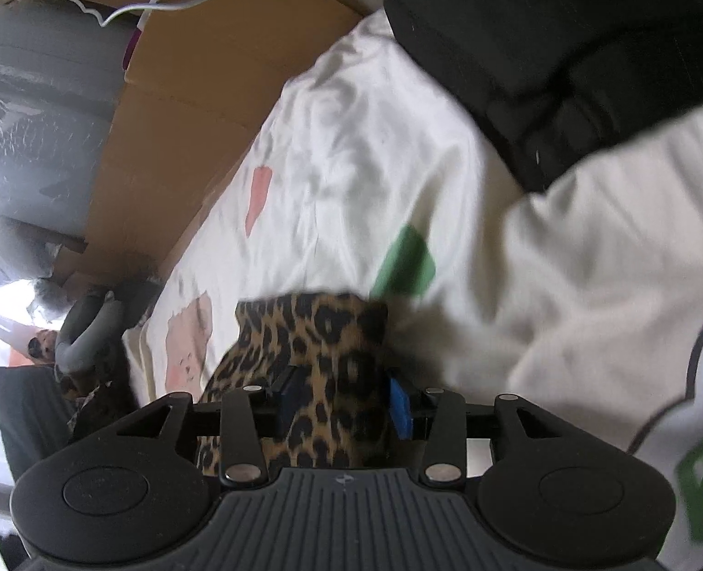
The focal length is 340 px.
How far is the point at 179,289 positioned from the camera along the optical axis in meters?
0.49

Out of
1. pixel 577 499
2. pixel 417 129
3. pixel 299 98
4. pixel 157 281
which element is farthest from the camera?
pixel 157 281

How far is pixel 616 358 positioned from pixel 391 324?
0.366ft

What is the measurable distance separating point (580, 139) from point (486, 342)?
0.10 meters

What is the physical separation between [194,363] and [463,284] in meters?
0.36

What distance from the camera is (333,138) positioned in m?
0.25

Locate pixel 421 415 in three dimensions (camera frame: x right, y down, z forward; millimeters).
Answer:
(20, 36, 89)

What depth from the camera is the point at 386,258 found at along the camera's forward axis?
0.607 ft

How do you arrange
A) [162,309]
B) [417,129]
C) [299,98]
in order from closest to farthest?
[417,129]
[299,98]
[162,309]

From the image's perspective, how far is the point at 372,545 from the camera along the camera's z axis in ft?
0.14

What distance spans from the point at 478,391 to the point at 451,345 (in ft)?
0.08

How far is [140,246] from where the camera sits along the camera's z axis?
0.70 meters

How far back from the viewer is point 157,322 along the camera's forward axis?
570 mm

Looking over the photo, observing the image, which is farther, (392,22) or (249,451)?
(392,22)

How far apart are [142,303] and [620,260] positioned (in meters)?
0.86

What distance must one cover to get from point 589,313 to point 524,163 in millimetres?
73

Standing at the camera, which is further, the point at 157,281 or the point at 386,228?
the point at 157,281

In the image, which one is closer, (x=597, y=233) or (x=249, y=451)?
(x=249, y=451)

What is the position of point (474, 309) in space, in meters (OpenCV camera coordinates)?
(0.053, 0.010, 0.140)

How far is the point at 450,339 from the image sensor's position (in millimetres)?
148

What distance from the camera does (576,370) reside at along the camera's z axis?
0.11 meters

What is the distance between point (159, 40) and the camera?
0.882 feet

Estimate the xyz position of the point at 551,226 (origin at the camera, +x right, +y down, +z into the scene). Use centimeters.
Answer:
(8.5, -2.6, 12.6)
